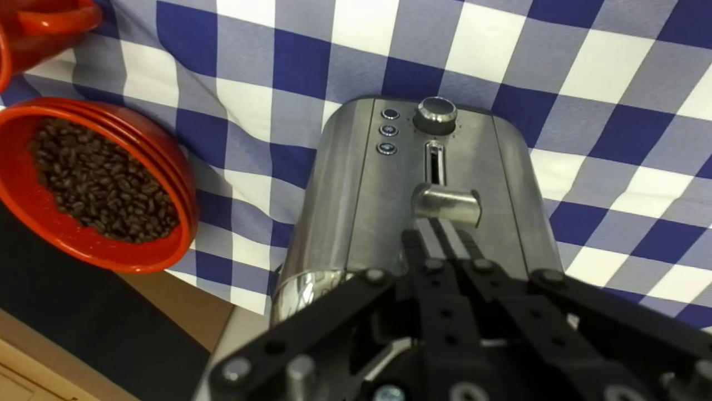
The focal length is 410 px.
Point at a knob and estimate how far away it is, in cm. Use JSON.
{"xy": [437, 113], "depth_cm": 25.1}
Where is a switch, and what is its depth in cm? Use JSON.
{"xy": [448, 205], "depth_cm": 17.9}
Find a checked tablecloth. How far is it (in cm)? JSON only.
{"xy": [484, 42], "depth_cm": 27.1}
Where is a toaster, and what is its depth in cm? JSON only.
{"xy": [390, 206], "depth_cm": 20.9}
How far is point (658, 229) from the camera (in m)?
0.34
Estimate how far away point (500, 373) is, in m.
0.09
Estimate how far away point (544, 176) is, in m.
0.33
